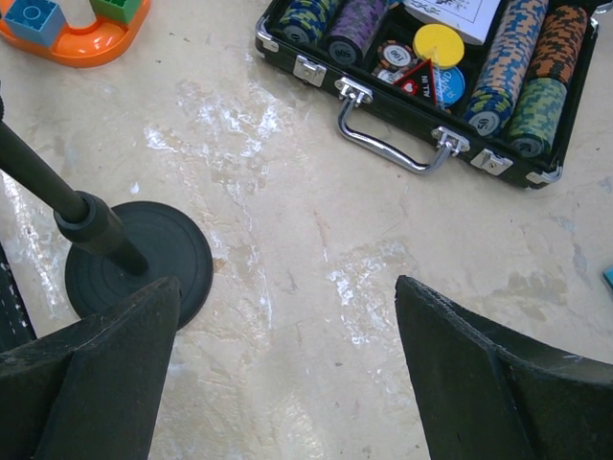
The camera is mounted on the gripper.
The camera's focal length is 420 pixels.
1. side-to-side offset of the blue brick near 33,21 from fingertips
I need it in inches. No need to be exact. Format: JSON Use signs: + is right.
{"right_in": -8}
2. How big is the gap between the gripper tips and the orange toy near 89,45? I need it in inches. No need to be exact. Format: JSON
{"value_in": 13}
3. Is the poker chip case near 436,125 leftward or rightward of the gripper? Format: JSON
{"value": "right"}
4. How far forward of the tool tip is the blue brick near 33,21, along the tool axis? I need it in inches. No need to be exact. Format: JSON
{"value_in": 11}
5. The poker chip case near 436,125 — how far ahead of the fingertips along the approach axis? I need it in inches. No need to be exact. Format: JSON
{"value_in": 9}
